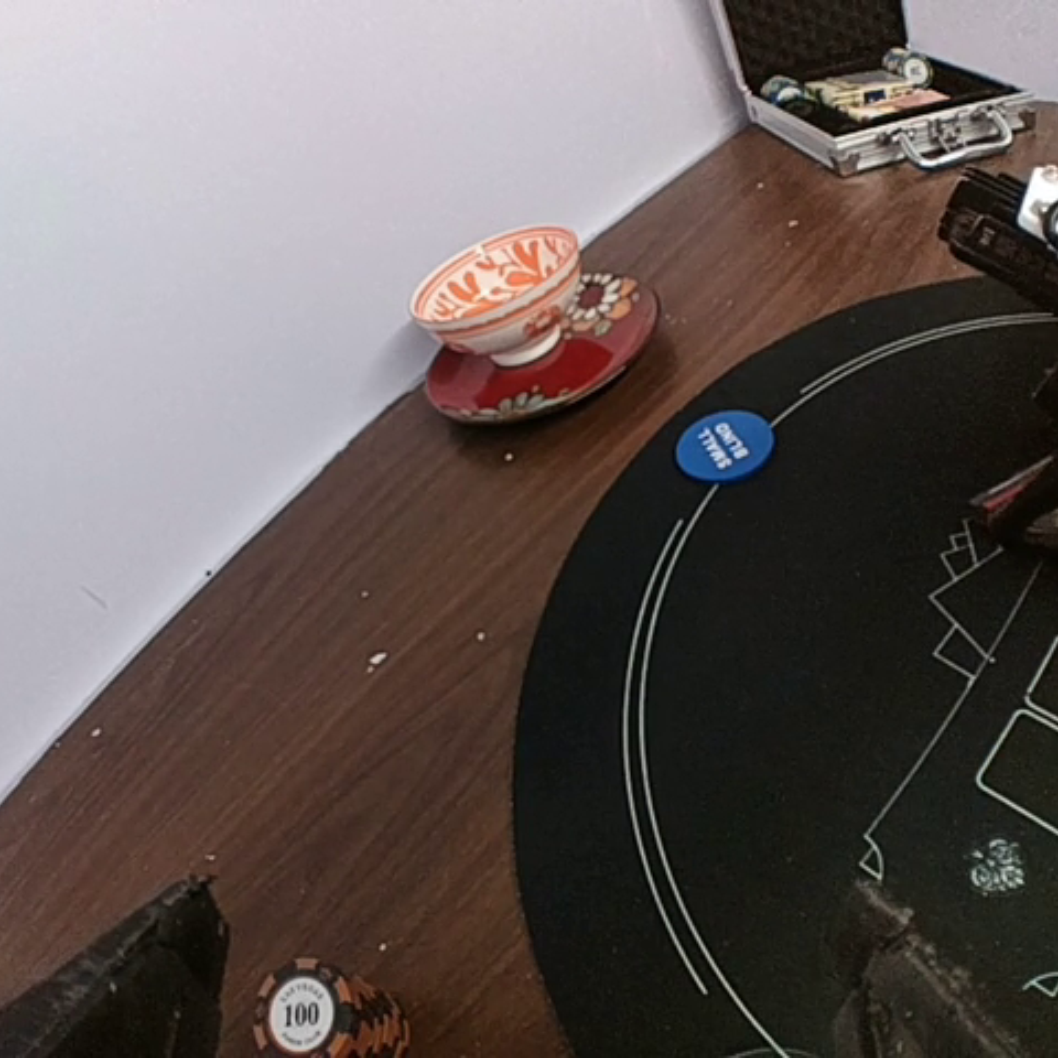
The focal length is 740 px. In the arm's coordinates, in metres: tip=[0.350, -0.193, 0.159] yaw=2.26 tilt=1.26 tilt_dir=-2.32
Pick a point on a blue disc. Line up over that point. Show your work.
Blue disc: at (726, 446)
Spot straight below the gripper: (710, 1047)
Gap right in the picture: about 0.050 m
Gap up in the picture: about 0.256 m
Picture right, in the arm's axes = (cos(yaw), sin(yaw)) = (cos(2.26), sin(2.26)) = (-0.636, 0.772)
Picture up, in the arm's axes = (-sin(yaw), cos(yaw)) = (-0.772, -0.636)
Move = gap right * picture right + gap up * picture up = 0.050 * (-0.636, 0.772) + 0.256 * (-0.772, -0.636) = (-0.229, -0.124) m
Goal = tip + move = (0.350, -0.193) + (-0.229, -0.124) = (0.121, -0.317) m
Distance to move = sqrt((-0.229)^2 + (-0.124)^2) = 0.260 m
Lined up to begin with (within 0.02 m)? 0.260 >= 0.02, so no
